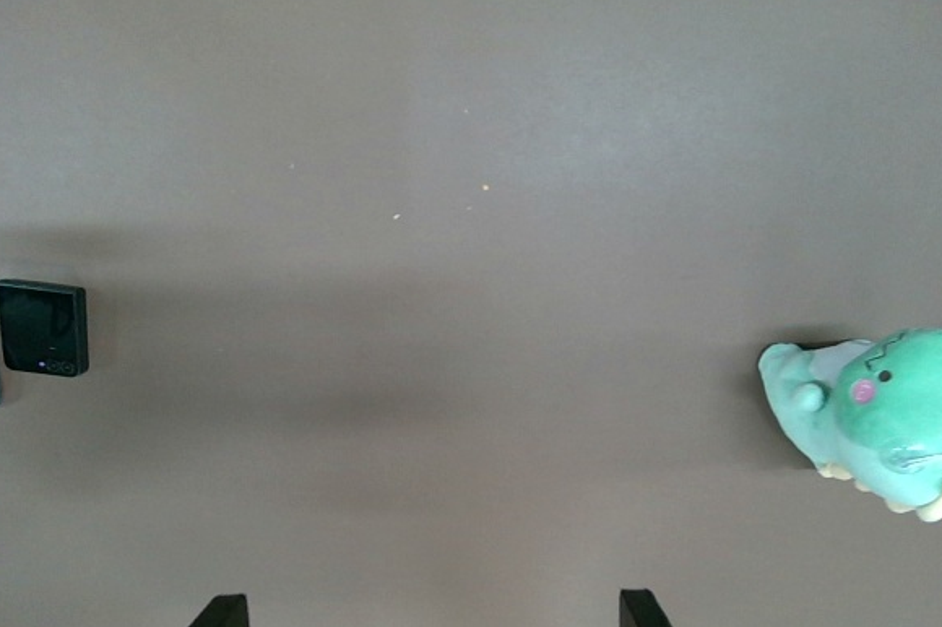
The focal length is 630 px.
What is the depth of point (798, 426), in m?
0.51
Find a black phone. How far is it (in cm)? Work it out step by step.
Position in the image: (41, 314)
Endpoints: (0, 328), (85, 328)
Apparent span = 85 - 0 = 85 px
Real span ≈ 8.0 cm
Depth = focal length * real span / apparent span = 630 * 8.0 / 85 = 59.3 cm
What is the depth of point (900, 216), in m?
0.53
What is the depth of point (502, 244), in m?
0.55
